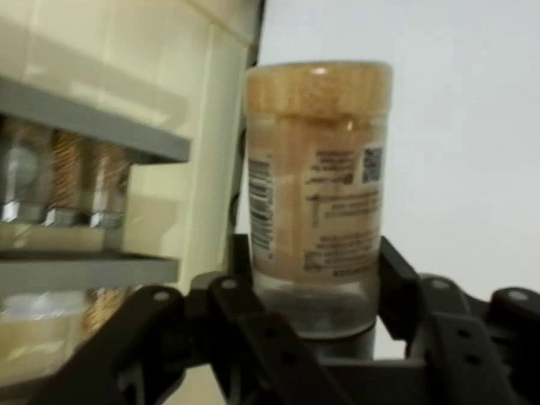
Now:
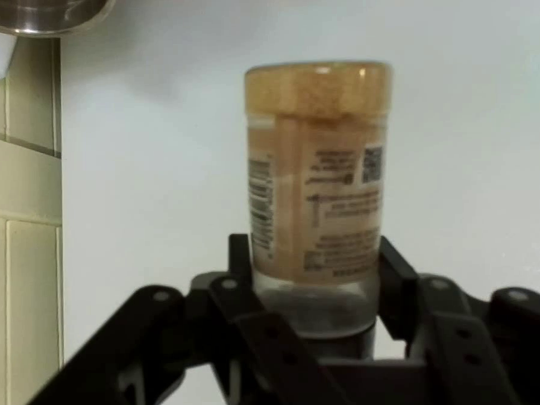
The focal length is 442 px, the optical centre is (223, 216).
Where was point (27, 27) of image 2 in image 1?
out of view
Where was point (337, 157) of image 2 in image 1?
moved
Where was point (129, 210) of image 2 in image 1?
[332, 24]
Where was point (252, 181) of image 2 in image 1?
moved
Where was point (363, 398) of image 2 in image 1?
on the gripper
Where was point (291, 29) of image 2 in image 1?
out of view
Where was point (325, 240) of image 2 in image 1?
moved
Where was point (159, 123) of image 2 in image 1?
out of view
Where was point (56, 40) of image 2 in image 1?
out of view
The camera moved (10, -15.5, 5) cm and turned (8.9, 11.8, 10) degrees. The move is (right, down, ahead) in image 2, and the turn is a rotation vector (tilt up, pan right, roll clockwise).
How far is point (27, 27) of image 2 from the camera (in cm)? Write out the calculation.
Same point in image 1: out of view, so can't triangulate
Depth ≈ 46.8 cm
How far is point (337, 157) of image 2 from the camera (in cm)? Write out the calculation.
Same point in image 1: it moved, so can't triangulate
Depth ≈ 12.2 cm
